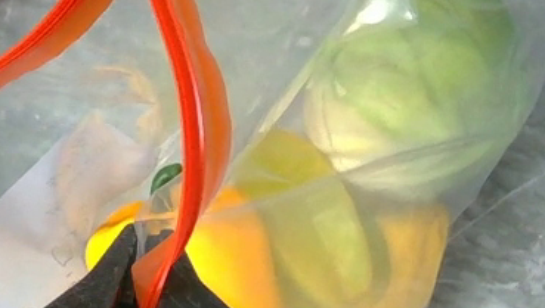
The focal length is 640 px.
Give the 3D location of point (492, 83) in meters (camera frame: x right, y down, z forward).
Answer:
(0.095, -0.031, 0.300)

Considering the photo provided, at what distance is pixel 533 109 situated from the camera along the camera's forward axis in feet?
1.158

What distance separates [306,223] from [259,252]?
0.024 meters

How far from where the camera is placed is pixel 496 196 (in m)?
0.360

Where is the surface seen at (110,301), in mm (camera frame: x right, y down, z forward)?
(-25, 23, 95)

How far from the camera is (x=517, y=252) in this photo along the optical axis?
357 mm

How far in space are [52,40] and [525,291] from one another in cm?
29.9

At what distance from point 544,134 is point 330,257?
0.158 m

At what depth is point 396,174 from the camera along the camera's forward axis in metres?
0.275

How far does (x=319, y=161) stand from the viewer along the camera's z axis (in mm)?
262

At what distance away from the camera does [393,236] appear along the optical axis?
0.927 feet

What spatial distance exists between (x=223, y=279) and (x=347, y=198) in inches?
2.52

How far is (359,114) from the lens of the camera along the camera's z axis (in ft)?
0.870

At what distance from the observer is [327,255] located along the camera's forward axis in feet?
0.838

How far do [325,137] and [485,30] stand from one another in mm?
90

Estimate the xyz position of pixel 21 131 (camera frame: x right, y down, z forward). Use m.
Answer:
(-0.184, -0.016, 0.449)

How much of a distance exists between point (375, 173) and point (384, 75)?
0.040m

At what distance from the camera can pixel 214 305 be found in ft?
0.312
